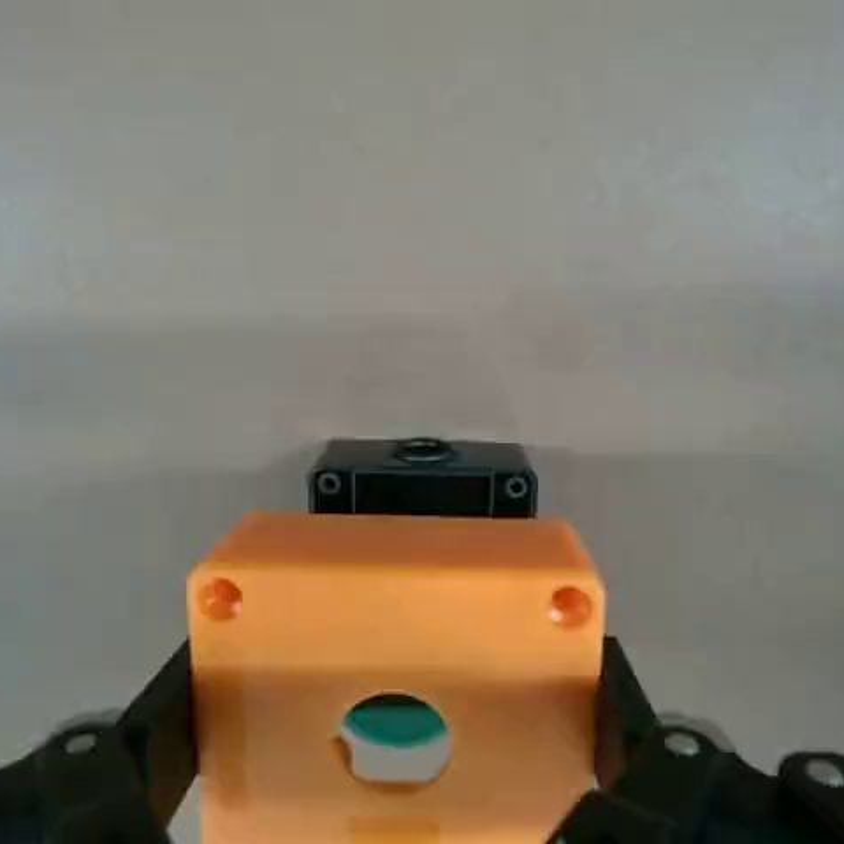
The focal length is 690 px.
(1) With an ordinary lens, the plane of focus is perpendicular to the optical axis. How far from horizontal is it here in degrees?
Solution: 12
